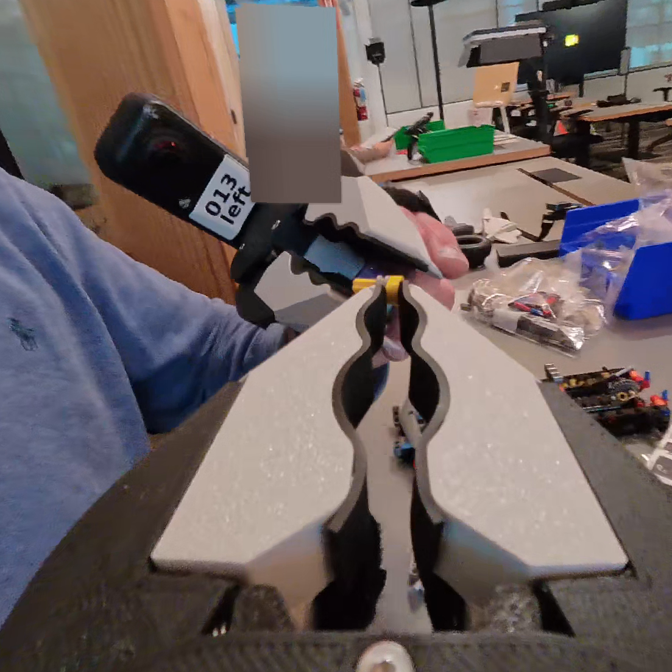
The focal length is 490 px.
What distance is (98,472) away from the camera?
14.10 inches

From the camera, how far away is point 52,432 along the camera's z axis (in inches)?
13.30

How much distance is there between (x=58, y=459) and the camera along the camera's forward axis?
0.33 meters

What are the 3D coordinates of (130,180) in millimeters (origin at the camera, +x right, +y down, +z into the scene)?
(-96, -74, 246)

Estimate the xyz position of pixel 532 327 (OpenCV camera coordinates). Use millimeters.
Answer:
(252, -12, 598)

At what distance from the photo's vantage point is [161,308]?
469mm

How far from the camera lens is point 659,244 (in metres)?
0.53

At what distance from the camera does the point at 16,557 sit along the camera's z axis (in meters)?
0.29

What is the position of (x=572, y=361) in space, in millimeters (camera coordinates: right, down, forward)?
(276, 29, 540)

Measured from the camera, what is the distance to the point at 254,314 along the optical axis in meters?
0.23

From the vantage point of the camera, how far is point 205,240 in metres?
0.76

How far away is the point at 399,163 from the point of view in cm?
217.9
